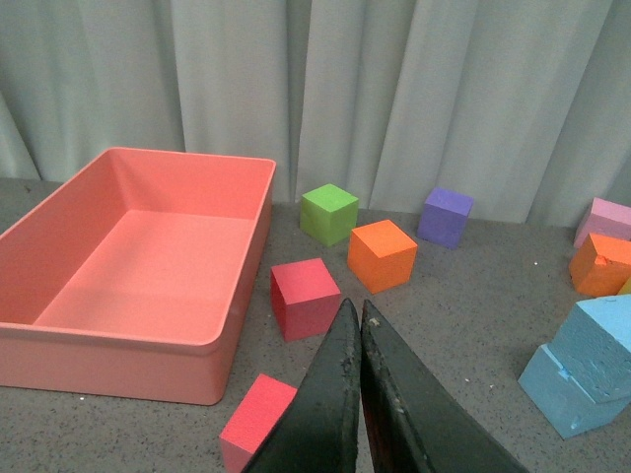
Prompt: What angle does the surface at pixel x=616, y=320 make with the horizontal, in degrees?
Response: 3 deg

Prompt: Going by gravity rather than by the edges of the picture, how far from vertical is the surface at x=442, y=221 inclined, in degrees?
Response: 3 deg

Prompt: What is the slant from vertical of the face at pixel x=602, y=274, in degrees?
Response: 6 deg

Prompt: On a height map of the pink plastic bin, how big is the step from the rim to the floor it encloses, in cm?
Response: 10 cm

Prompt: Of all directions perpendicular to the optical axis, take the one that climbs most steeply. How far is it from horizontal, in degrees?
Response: 55 deg

